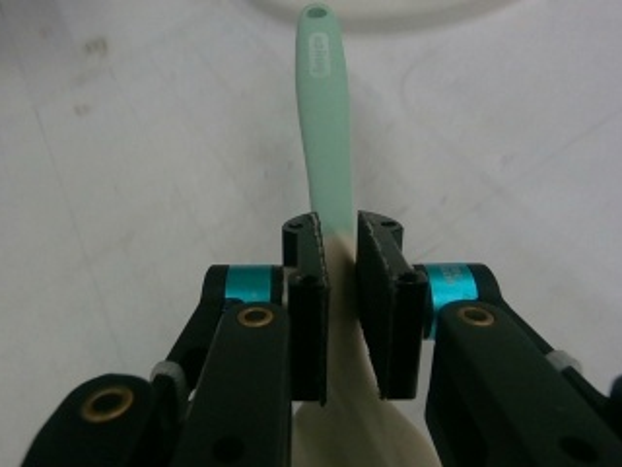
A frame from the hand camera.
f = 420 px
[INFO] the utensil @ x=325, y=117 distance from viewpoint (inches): 5.1
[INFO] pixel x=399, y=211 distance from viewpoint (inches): 6.3
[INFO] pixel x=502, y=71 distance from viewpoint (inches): 7.5
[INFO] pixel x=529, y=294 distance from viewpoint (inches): 5.5
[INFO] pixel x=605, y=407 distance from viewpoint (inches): 2.2
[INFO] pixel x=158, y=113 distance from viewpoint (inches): 8.3
